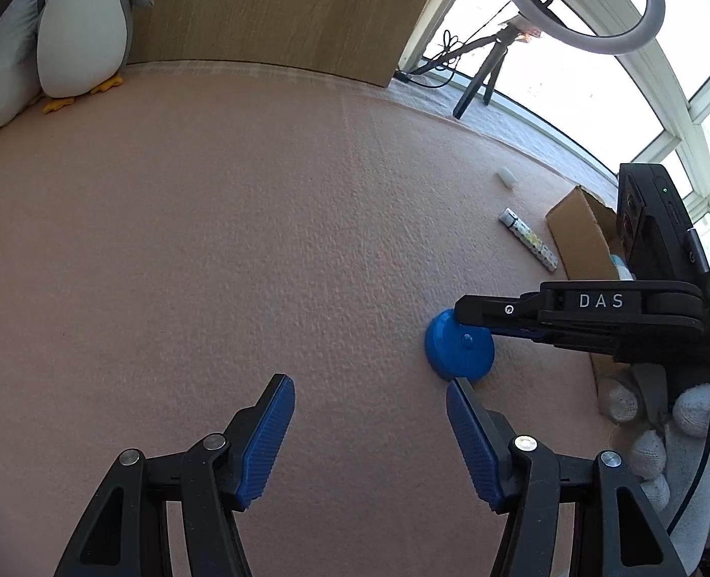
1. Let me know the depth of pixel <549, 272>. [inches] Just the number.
11.2
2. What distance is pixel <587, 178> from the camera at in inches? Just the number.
22.8
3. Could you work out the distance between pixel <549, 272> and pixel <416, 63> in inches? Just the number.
16.0
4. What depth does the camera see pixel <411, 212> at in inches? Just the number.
9.8
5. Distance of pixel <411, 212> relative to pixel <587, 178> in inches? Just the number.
26.0
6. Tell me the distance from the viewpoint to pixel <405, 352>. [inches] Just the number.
7.2
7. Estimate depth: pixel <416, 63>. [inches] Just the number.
16.7
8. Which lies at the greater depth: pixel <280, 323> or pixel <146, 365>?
pixel <280, 323>
